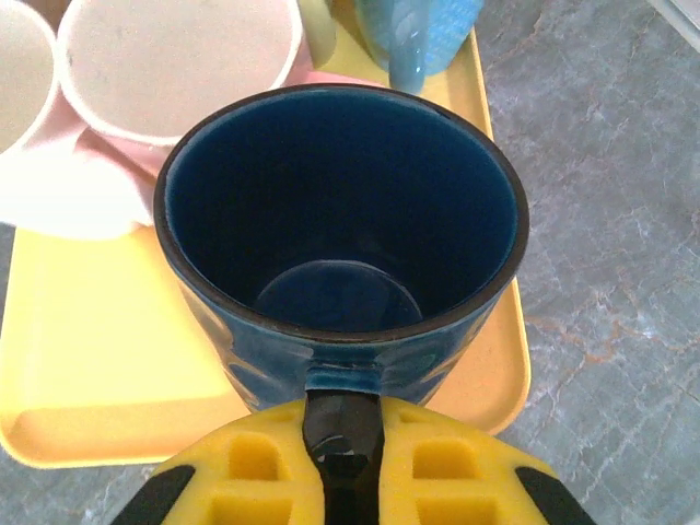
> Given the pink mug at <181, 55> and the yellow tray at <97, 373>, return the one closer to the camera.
the pink mug
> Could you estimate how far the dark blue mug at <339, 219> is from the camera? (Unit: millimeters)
about 159 mm
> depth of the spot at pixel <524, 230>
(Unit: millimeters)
about 99 mm
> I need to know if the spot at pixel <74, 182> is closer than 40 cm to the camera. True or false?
true
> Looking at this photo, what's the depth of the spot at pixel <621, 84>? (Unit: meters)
about 0.248 m
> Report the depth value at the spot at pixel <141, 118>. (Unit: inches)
about 5.5 in
